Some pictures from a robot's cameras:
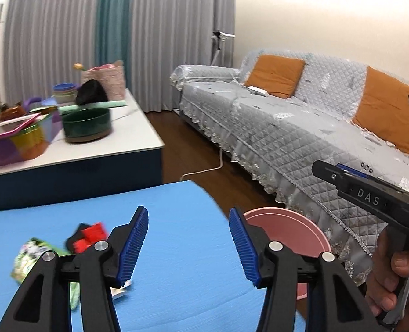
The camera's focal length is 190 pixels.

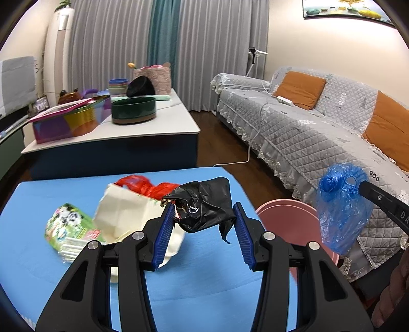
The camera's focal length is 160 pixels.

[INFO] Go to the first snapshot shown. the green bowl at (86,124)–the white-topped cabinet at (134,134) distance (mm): 125
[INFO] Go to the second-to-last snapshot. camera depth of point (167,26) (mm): 1684
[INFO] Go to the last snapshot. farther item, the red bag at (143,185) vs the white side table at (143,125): white side table
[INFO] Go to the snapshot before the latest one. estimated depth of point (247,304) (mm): 207
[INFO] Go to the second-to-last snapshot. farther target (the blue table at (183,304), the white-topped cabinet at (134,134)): white-topped cabinet
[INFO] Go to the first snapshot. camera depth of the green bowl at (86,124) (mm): 364
